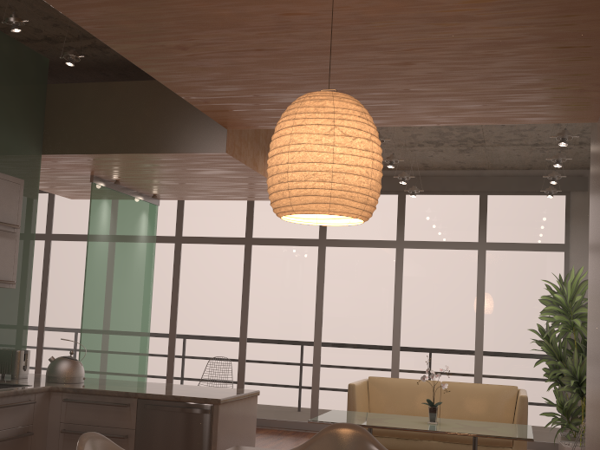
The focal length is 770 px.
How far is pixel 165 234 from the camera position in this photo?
10618 mm

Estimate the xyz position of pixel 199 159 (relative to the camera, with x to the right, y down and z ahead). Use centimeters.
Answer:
(-78, -51, 598)

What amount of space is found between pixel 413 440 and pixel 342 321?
2.49 m

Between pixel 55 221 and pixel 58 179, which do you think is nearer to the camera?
pixel 58 179

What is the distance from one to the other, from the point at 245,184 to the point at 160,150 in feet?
4.16

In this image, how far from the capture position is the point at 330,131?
8.42ft

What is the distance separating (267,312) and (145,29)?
6.60 meters

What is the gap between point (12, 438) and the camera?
4588mm

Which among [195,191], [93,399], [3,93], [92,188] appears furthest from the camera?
[195,191]

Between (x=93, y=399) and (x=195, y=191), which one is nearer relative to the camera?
(x=93, y=399)

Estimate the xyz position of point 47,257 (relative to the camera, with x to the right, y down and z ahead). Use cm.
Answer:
(-363, 48, 1106)

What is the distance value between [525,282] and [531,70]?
218 inches

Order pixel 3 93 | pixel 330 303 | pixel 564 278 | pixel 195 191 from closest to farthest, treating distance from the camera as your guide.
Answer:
pixel 3 93, pixel 195 191, pixel 564 278, pixel 330 303

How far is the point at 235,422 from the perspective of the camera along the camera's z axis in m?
4.99

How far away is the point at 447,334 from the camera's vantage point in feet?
30.8

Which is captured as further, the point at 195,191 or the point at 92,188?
the point at 195,191

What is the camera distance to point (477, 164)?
9243 millimetres

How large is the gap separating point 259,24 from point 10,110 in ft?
9.40

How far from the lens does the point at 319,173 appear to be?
2537mm

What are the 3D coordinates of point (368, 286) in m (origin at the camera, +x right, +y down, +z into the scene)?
(0.87, 0.79, 9.74)

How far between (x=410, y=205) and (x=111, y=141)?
474cm

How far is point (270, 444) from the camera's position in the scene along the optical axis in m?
8.59

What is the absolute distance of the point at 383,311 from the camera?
965 centimetres
